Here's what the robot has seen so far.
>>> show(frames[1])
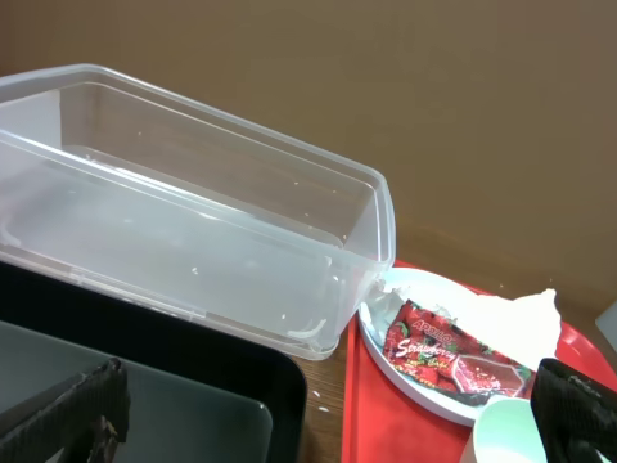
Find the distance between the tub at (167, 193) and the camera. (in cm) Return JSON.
{"estimate_cm": 26.5}

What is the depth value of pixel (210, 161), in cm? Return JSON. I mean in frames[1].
{"estimate_cm": 44.5}

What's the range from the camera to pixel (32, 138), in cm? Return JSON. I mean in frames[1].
{"estimate_cm": 36.3}

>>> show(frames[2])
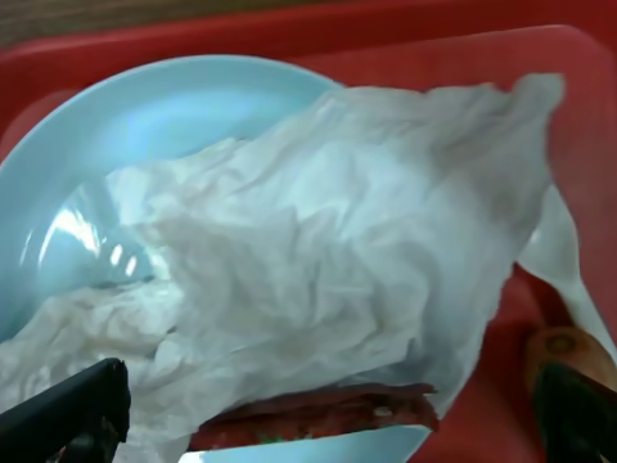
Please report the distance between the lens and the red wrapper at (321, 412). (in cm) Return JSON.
{"estimate_cm": 14.4}

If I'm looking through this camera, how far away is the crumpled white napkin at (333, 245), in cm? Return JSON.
{"estimate_cm": 15.8}

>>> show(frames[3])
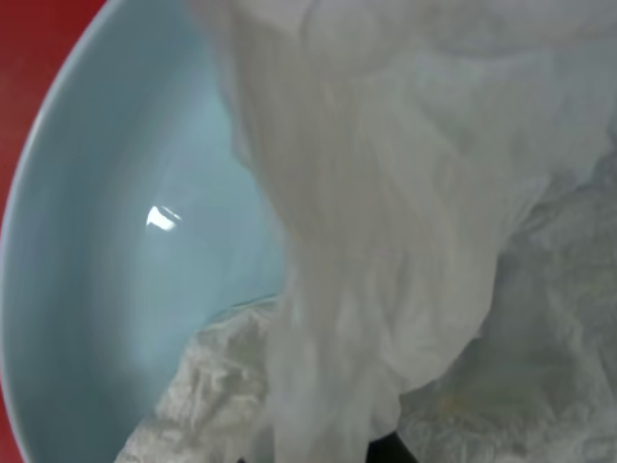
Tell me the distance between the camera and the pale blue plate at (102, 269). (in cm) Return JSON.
{"estimate_cm": 9.2}

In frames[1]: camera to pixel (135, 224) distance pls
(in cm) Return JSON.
{"estimate_cm": 28.7}

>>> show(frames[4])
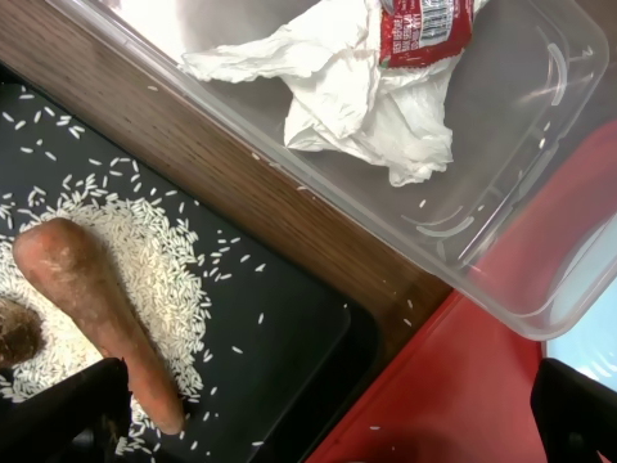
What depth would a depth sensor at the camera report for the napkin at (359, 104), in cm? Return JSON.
{"estimate_cm": 21.3}

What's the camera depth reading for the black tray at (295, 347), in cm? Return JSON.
{"estimate_cm": 27.6}

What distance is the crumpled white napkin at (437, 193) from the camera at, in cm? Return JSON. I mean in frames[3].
{"estimate_cm": 9.7}

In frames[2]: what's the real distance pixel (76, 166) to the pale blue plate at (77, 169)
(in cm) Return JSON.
{"estimate_cm": 0.1}

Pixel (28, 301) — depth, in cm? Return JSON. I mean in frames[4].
{"estimate_cm": 25.6}

